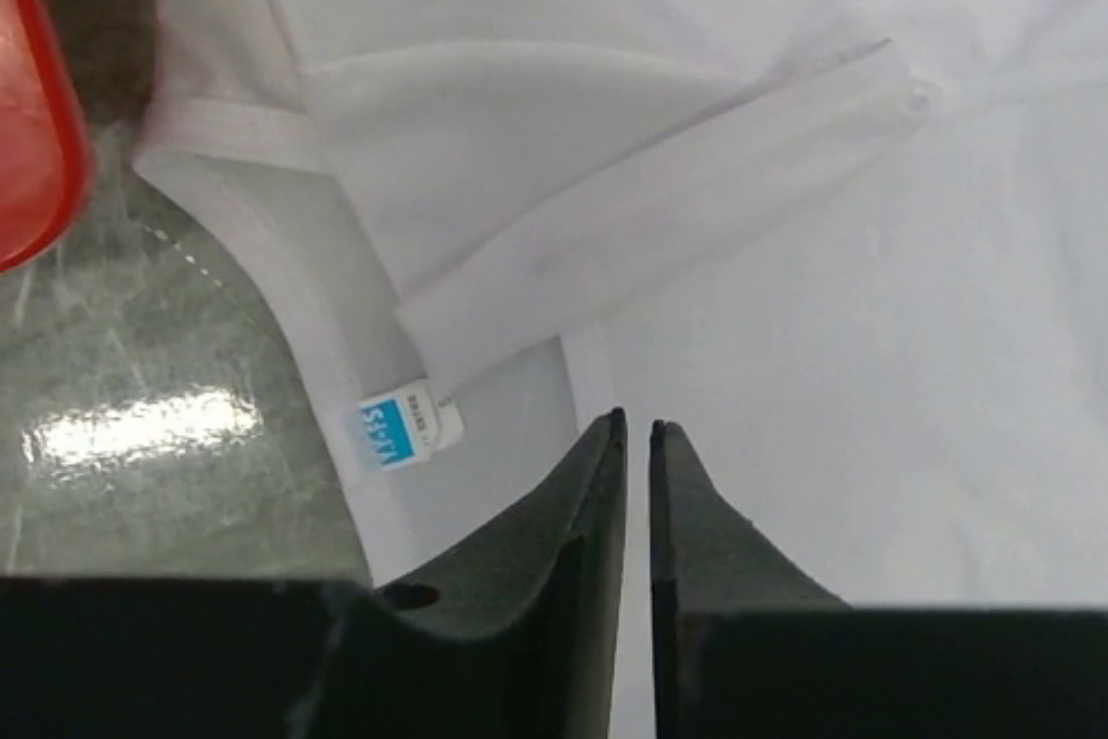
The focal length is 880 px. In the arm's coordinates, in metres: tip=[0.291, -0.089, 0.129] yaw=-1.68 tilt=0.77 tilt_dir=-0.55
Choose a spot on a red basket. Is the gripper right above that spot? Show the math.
Red basket: at (23, 193)
Spot straight below the gripper: (502, 318)
Offset right in the image ≈ -0.094 m
Offset up in the image ≈ 0.041 m
Image right, in the arm's axes = (cos(yaw), sin(yaw)) = (cos(-1.68), sin(-1.68)) = (-0.109, -0.994)
Image up, in the arm's axes = (-sin(yaw), cos(yaw)) = (0.994, -0.109)
Move = offset right × image right + offset up × image up = -0.094 × (-0.109, -0.994) + 0.041 × (0.994, -0.109) = (0.051, 0.089) m
Target = tip + move = (0.291, -0.089) + (0.051, 0.089) = (0.342, 0.000) m
Distance to move = √(0.051² + 0.089²) = 0.103 m
Lined up (within 0.02 m)? 0.103 ≥ 0.02, so no
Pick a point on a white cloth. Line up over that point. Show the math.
White cloth: at (937, 166)
Spot straight below the gripper: (502, 318)
Offset right in the image ≈ 0.151 m
Offset up in the image ≈ 0.045 m
Image right, in the arm's axes = (cos(yaw), sin(yaw)) = (cos(-1.68), sin(-1.68)) = (-0.109, -0.994)
Image up, in the arm's axes = (-sin(yaw), cos(yaw)) = (0.994, -0.109)
Move = offset right × image right + offset up × image up = 0.151 × (-0.109, -0.994) + 0.045 × (0.994, -0.109) = (0.028, -0.155) m
Target = tip + move = (0.291, -0.089) + (0.028, -0.155) = (0.319, -0.244) m
Distance to move = √(0.028² + (-0.155)²) = 0.158 m
Lined up before the move (within 0.02 m)? 0.158 ≥ 0.02, so no
